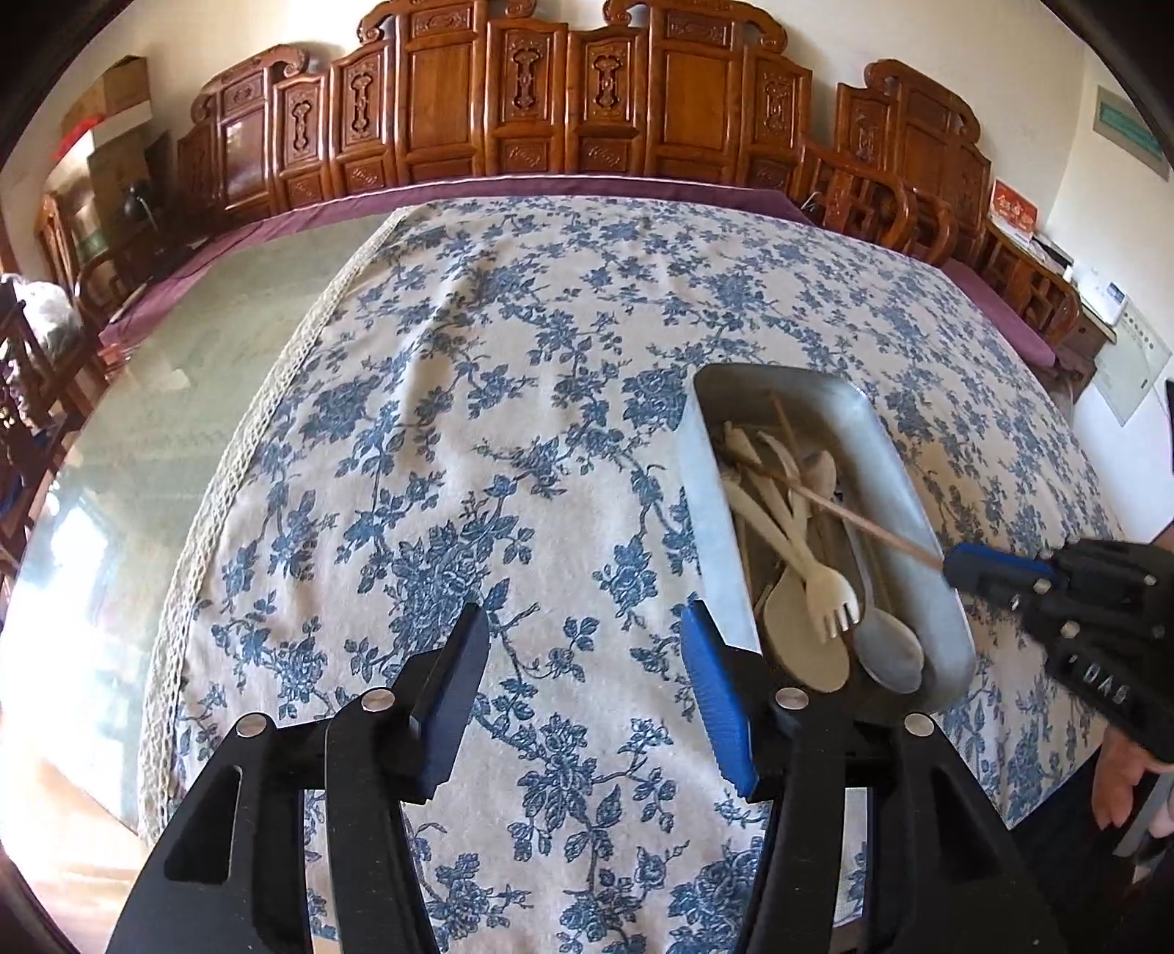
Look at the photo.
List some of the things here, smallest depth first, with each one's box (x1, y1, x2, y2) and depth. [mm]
1. metal spoon: [803, 451, 925, 694]; 182 mm
2. beige plastic spoon: [762, 565, 850, 693]; 183 mm
3. beige plastic fork: [726, 427, 860, 640]; 195 mm
4. metal tray: [677, 364, 977, 724]; 272 mm
5. floral tablecloth: [142, 197, 1115, 954]; 296 mm
6. wooden chair: [790, 141, 917, 251]; 788 mm

